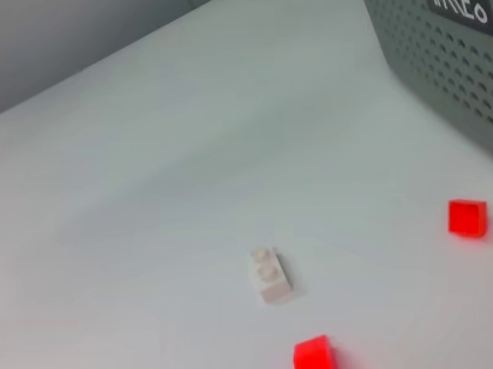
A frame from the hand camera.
Determine the physical width of the small white block at (269, 280). In cm, please. Tell me briefly.
Answer: The small white block at (269, 280): about 1.8 centimetres.
Along the viewing direction, how far away is the small white block at (269, 280) (cm)? Tell me briefly.
Answer: Close to 38.4 centimetres.
